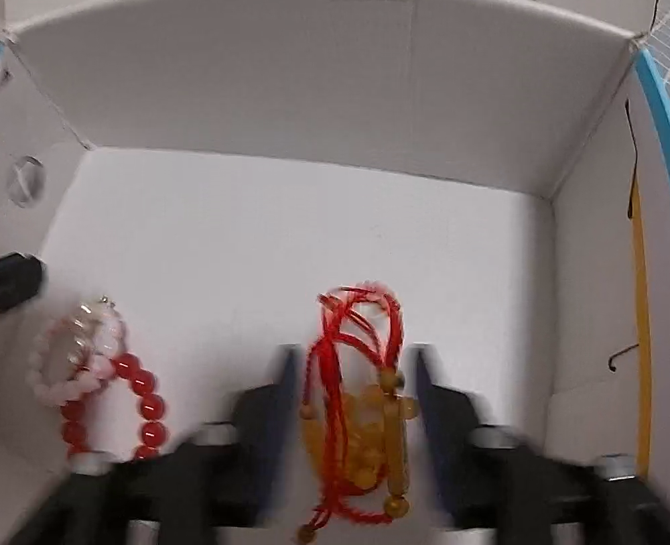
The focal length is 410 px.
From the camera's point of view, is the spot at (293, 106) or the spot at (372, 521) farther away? spot at (293, 106)
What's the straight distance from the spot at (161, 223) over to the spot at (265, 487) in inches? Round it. 8
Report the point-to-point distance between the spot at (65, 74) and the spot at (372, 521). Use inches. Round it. 12
